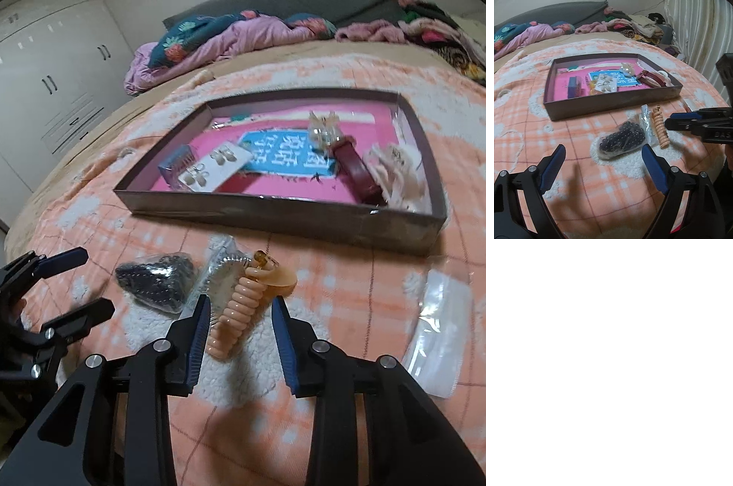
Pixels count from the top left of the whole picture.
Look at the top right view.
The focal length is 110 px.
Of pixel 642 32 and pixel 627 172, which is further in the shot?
pixel 642 32

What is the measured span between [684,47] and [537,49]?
1.940 metres

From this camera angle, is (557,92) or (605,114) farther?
(557,92)

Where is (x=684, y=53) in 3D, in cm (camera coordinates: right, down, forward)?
(116.0, -102.5, 131.7)

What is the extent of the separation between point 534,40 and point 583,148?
144.4 centimetres

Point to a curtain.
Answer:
[704, 33]

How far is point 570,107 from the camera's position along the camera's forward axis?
16.7 centimetres

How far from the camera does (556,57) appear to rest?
38.0cm

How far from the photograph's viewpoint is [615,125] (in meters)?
0.184

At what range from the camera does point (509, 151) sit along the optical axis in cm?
11.7

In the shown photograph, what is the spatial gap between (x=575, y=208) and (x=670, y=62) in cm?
62.9

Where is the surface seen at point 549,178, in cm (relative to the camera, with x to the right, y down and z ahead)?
(-4.7, 4.5, 6.6)

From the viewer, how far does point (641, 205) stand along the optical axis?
0.111m

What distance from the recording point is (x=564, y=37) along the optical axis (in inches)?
33.86

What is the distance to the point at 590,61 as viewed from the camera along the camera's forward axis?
328 mm

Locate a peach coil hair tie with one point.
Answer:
(659,127)

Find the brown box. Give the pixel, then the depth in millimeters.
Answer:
(612, 105), 196 millimeters

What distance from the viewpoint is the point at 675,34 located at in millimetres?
1267

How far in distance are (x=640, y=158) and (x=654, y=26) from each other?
6.674 ft

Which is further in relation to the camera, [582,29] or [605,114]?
[582,29]
